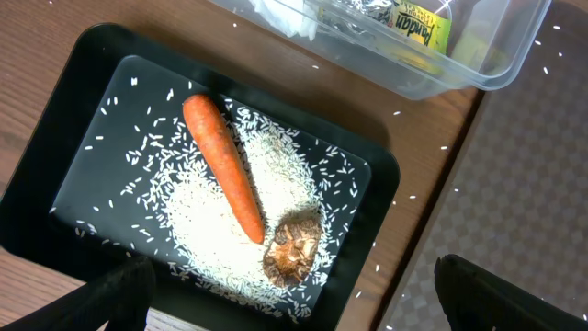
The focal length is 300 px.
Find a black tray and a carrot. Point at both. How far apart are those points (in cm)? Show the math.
Black tray: at (62, 168), depth ≈ 25.0 cm
Carrot: at (203, 118), depth ≈ 23.8 cm
Difference across the image ≈ 13.1 cm
Depth difference = 25.0 - 23.8 = 1.2 cm
Straight-line distance = sqrt(difference across the image^2 + depth difference^2) = sqrt(13.1^2 + 1.2^2) = 13.2 cm
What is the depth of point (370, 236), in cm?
25.4
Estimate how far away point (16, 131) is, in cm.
25.5
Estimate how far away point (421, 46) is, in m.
0.189
